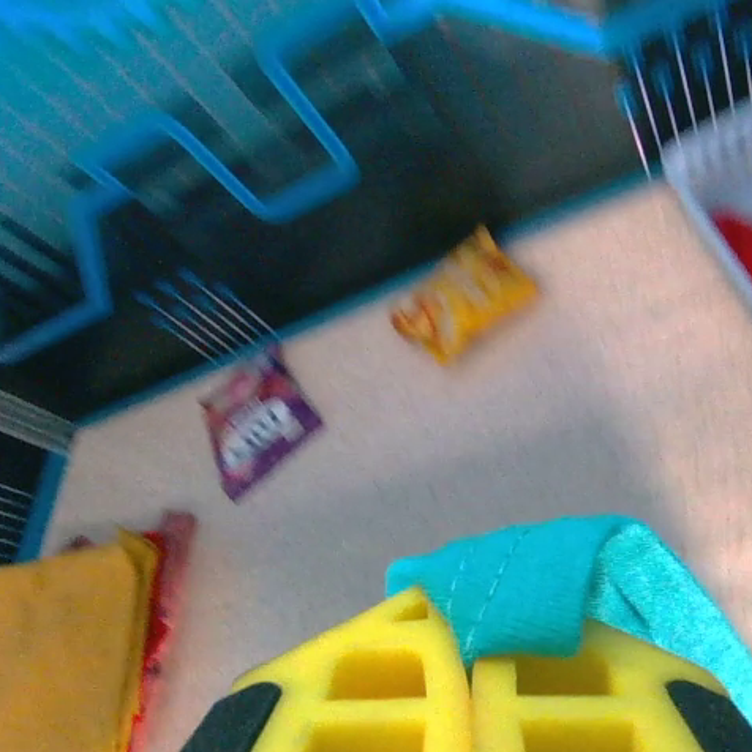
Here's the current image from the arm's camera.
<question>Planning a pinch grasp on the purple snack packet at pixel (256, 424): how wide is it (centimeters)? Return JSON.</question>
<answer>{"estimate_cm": 12.6}</answer>
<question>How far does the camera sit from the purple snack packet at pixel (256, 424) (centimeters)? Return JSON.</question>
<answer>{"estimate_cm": 69.9}</answer>
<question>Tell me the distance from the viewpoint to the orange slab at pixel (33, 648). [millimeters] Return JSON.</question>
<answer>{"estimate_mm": 617}</answer>
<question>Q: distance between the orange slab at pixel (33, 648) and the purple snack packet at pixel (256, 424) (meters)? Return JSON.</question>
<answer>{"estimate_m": 0.309}</answer>
